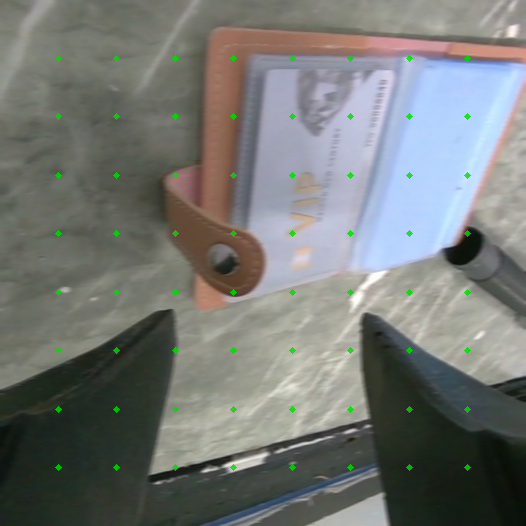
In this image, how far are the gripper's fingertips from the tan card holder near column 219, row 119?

2.5 inches

